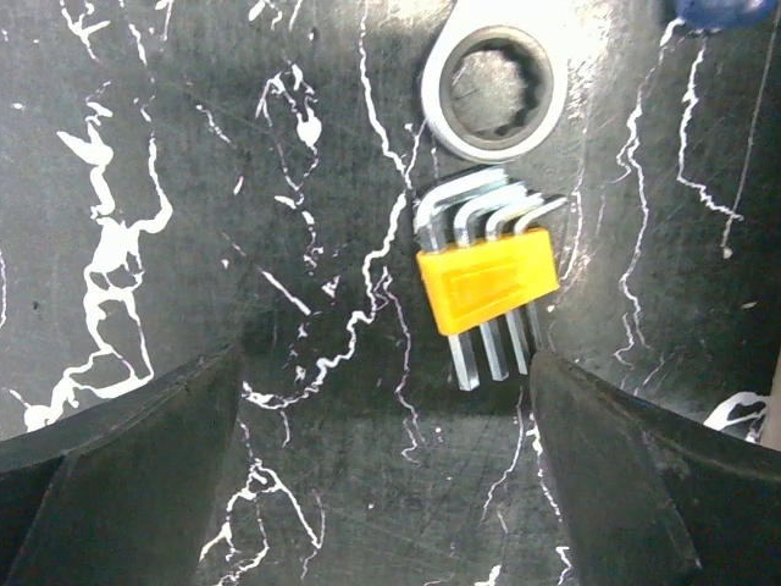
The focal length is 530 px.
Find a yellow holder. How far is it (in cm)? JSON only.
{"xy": [489, 277], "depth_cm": 13.5}
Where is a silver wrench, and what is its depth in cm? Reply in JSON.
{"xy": [507, 194], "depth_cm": 13.2}
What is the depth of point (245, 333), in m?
0.152
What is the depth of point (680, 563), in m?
0.072
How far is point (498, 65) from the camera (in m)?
0.122
